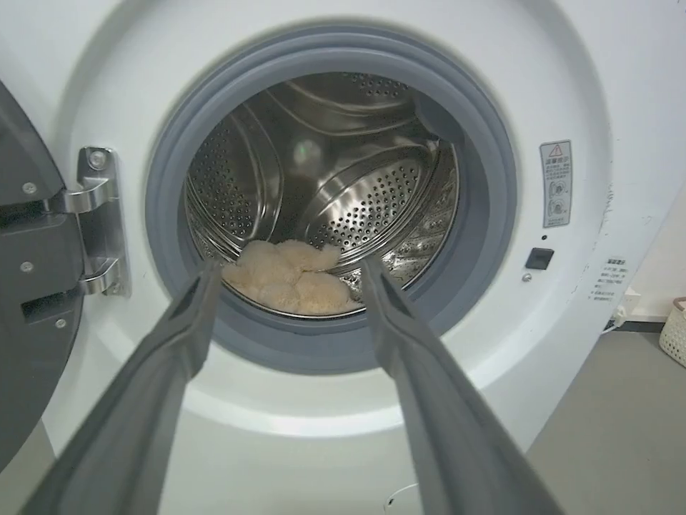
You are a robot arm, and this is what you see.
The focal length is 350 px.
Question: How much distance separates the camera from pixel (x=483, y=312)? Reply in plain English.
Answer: The camera is separated from pixel (x=483, y=312) by 15.5 inches.

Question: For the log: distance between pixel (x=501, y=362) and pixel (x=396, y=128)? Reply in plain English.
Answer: As the crow flies, pixel (x=501, y=362) to pixel (x=396, y=128) is 17.6 inches.

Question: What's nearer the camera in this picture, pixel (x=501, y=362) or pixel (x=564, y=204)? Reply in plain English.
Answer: Pixel (x=501, y=362) and pixel (x=564, y=204) differ in depth, and the closer of them is pixel (x=564, y=204).

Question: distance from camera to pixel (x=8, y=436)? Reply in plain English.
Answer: Along the camera's viewing axis, pixel (x=8, y=436) is 9.8 inches out.

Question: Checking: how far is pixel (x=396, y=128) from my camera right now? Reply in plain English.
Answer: The image puts pixel (x=396, y=128) at a depth of 26.2 inches.

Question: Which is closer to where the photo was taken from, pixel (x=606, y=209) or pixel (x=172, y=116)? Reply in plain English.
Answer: Between pixel (x=606, y=209) and pixel (x=172, y=116), the one closer to the camera is pixel (x=172, y=116).

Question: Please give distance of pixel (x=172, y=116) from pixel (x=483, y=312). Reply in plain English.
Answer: The estimated distance from pixel (x=483, y=312) to pixel (x=172, y=116) is 14.0 inches.

